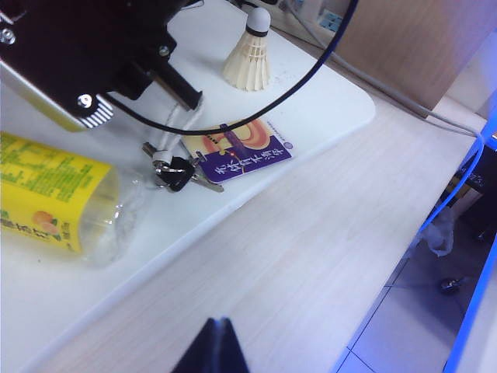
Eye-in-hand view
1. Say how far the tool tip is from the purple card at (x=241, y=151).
I'd put it at 27.2 centimetres.
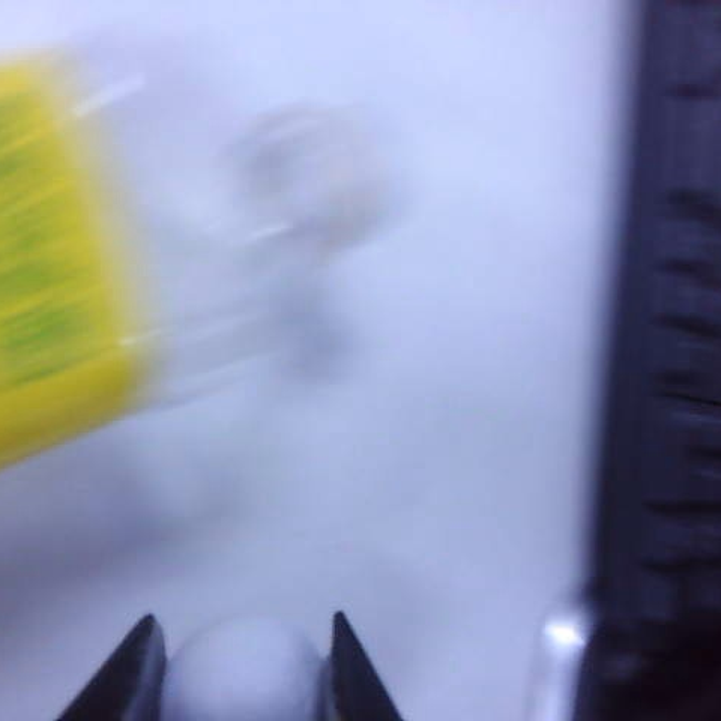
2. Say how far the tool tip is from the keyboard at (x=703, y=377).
I'd put it at 20.5 centimetres.
